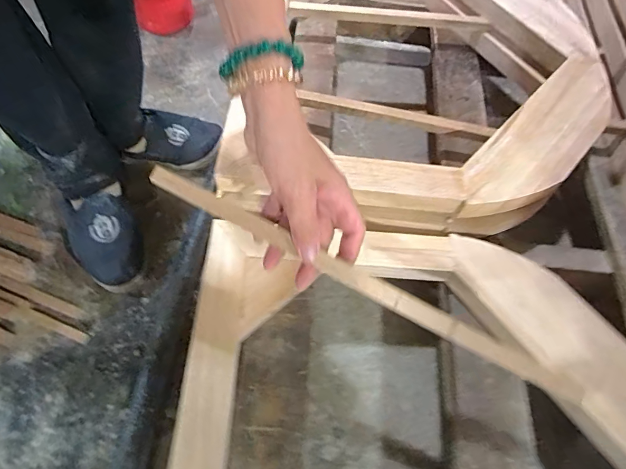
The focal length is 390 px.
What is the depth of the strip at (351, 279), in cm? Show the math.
Edge pixels: (150, 174), (582, 396)
Physical size ≈ 38.8 cm
Apparent size = √((582 - 150)² + (396 - 174)²) = 486 px
Distance from the camera = focal length × physical size / apparent size = 390 × 38.8 / 486 = 31.1 cm
